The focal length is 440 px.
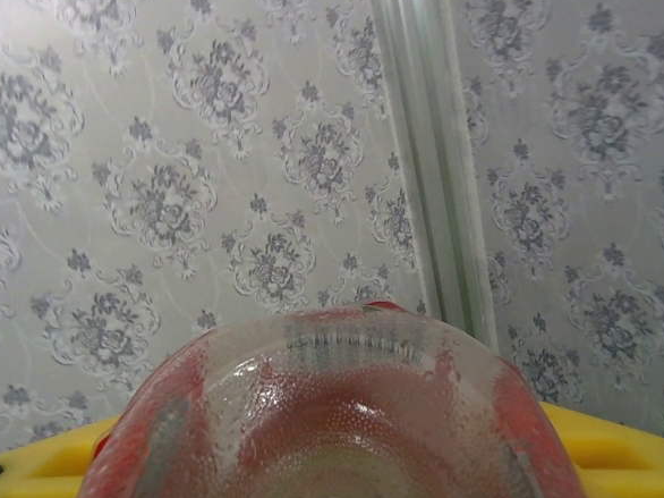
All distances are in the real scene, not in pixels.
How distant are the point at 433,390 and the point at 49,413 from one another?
0.933ft

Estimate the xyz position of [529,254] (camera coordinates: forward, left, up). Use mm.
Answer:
(314, -142, -4)

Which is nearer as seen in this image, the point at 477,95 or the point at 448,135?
the point at 477,95

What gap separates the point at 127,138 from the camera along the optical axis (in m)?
0.265

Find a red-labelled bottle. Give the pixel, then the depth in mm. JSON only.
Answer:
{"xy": [335, 429], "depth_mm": 71}

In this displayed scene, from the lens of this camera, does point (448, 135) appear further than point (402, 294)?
No

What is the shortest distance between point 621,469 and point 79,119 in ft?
0.940

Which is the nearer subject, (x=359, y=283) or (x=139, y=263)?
(x=139, y=263)

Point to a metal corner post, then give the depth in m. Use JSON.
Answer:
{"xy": [432, 145], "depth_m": 0.331}

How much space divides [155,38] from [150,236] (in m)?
0.120

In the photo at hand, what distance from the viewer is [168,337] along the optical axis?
0.295 m

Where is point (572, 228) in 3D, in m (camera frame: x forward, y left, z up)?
(0.276, -0.152, 0.013)

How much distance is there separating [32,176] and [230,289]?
5.29 inches

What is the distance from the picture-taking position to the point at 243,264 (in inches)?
12.19

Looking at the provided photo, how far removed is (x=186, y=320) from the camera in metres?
0.298

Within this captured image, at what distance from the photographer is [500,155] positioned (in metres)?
0.307

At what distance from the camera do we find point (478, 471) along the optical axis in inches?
2.60

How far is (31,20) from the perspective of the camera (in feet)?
0.775

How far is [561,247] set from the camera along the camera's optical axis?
11.37 inches
